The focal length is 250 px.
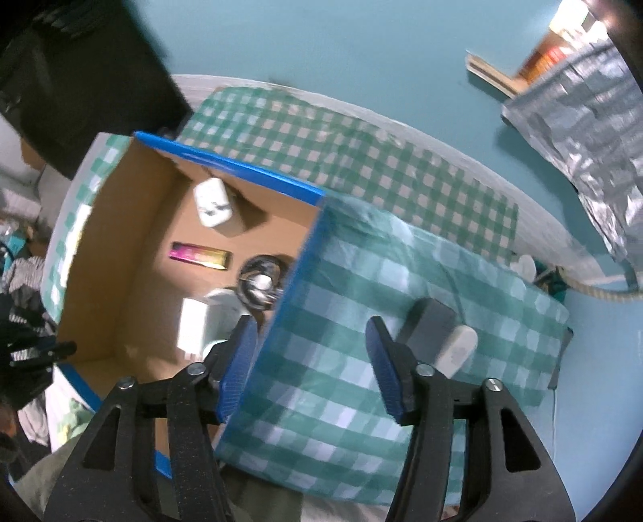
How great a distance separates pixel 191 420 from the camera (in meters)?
0.05

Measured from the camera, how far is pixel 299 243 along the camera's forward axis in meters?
0.28

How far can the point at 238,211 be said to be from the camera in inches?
11.45

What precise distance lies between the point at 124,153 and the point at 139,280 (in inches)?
6.79

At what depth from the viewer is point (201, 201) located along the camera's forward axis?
23.5 cm

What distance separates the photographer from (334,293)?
0.905 ft

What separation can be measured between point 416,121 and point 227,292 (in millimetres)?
660

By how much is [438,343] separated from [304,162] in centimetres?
59.7

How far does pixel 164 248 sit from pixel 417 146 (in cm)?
70.1

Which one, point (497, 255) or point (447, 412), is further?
point (497, 255)

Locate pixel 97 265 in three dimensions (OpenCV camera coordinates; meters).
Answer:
(-0.256, 0.007, 0.215)

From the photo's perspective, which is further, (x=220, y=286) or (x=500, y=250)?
(x=500, y=250)

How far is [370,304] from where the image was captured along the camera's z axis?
0.27 m

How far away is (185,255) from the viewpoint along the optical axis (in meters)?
0.28

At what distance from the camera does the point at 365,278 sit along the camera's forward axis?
0.910 ft

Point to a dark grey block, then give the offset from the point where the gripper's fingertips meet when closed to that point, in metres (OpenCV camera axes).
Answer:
(430, 325), offset (0.122, 0.032, 0.100)

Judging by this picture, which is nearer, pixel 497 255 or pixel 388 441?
pixel 388 441

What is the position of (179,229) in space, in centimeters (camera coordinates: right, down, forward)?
(-17.3, -4.0, 29.2)
